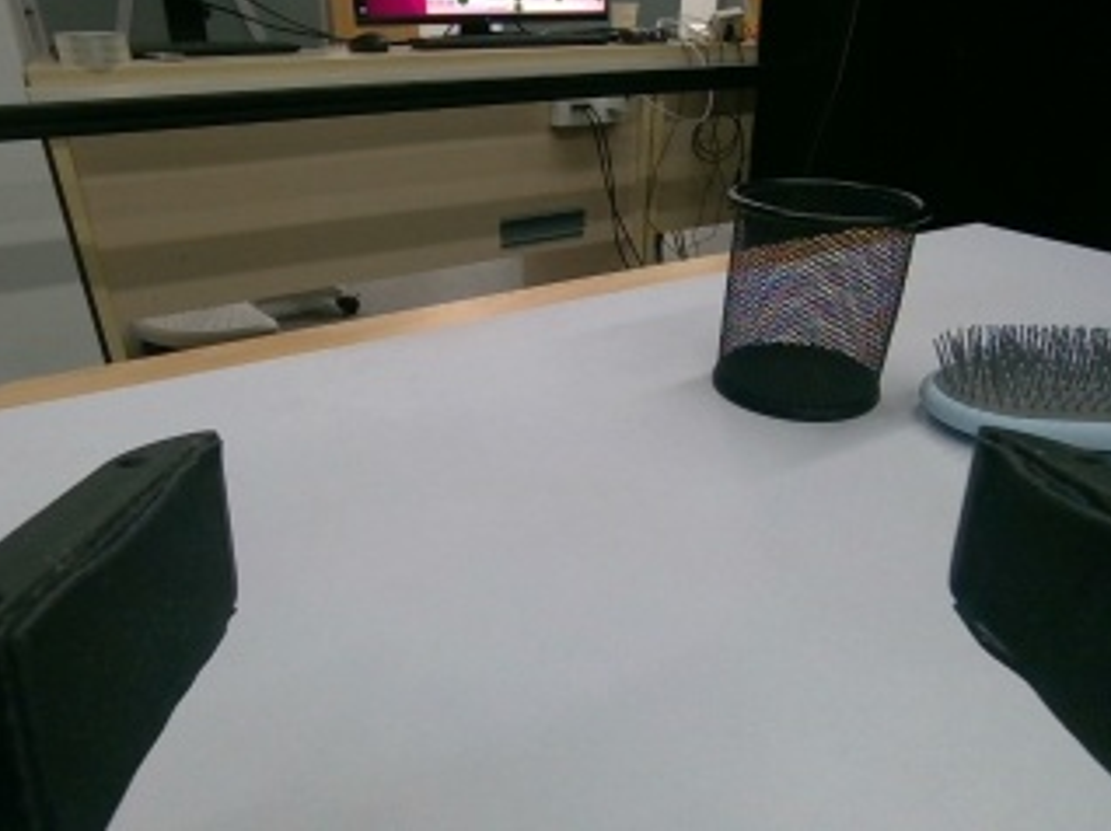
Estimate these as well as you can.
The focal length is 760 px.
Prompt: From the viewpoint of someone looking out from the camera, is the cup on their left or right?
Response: Right

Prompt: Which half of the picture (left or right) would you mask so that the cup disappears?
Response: Right

